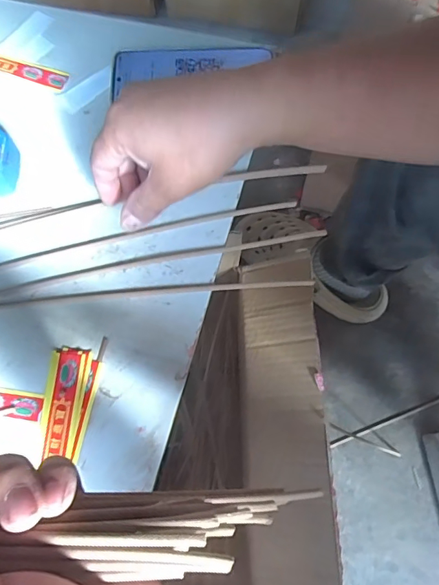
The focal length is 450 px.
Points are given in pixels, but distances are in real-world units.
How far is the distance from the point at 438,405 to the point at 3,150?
73.3 centimetres

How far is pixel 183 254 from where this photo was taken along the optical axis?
0.385m

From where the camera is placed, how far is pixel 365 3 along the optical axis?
105.7 centimetres

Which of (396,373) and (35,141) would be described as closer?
(35,141)

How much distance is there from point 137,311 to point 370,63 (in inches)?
9.50

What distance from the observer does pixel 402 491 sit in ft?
2.370

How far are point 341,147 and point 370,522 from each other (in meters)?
0.619

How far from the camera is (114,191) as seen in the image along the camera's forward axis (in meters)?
0.357

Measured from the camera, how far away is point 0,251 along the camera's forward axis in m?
0.383

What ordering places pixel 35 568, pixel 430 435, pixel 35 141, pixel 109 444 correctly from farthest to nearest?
pixel 430 435
pixel 35 141
pixel 109 444
pixel 35 568

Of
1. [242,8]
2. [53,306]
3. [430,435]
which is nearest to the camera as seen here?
[53,306]

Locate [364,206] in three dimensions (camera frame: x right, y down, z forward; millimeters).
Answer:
(174, -104, 554)

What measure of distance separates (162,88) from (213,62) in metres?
0.184

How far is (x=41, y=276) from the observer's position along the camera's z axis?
1.234 ft

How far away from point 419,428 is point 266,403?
0.369 meters

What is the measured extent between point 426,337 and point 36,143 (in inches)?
27.36

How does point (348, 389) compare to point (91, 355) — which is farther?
point (348, 389)

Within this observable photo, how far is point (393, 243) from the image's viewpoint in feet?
1.717

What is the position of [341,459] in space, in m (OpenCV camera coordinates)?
(0.195, 0.269, 0.737)

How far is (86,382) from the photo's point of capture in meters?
0.348

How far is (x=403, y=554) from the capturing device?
27.20 inches

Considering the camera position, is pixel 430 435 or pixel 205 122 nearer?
pixel 205 122

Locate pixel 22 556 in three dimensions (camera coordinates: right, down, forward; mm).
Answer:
(-80, 107, 180)
